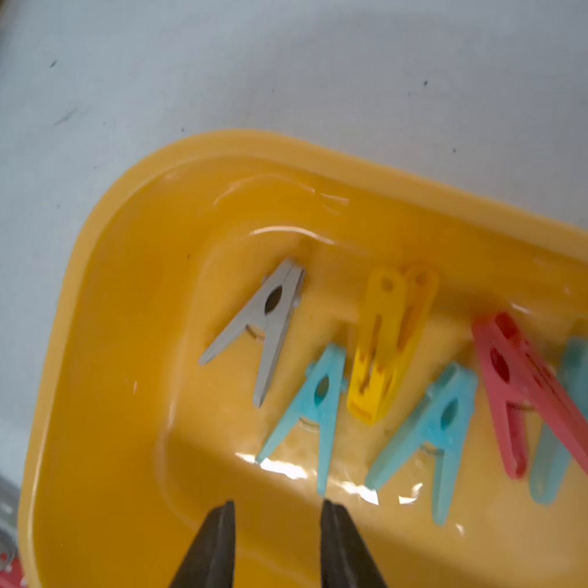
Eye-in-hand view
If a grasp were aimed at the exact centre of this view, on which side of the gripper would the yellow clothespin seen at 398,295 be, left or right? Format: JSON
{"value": "right"}
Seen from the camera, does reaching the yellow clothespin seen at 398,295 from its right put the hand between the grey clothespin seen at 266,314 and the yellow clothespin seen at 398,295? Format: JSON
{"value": "no"}
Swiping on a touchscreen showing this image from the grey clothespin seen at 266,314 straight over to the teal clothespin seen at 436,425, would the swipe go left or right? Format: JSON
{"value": "right"}
